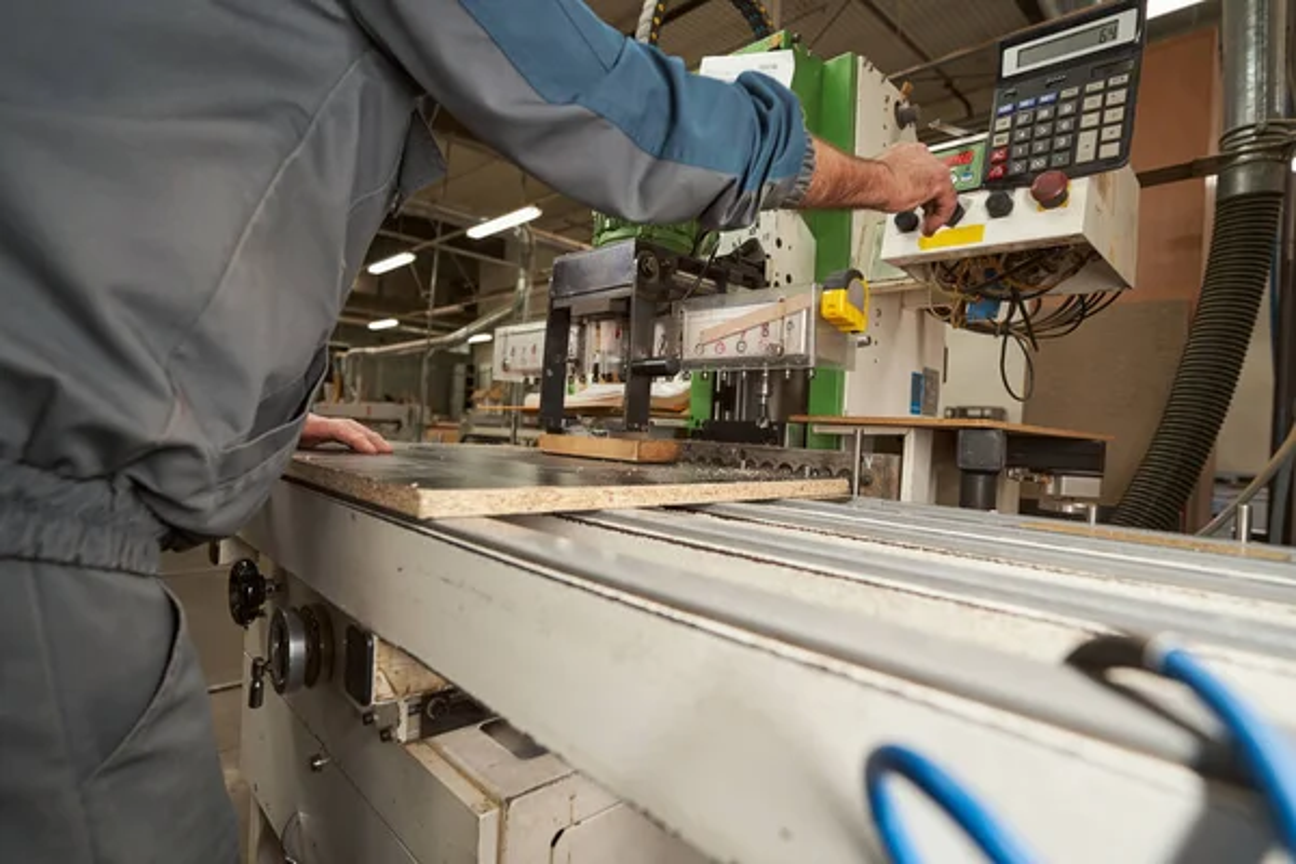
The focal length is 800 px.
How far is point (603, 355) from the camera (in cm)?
125.8
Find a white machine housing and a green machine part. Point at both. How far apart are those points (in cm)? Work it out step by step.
White machine housing: at (1037, 230), depth ≈ 114.4 cm
Green machine part: at (826, 225), depth ≈ 148.6 cm
Difference across the image ≈ 24.4 cm
Depth difference = 148.6 - 114.4 = 34.2 cm
Total distance = sqrt(difference across the image^2 + depth difference^2) = sqrt(24.4^2 + 34.2^2) = 42.0 cm
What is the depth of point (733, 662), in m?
0.49
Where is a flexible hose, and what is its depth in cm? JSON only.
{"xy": [1208, 361], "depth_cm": 164.2}
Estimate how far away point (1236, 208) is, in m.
1.63
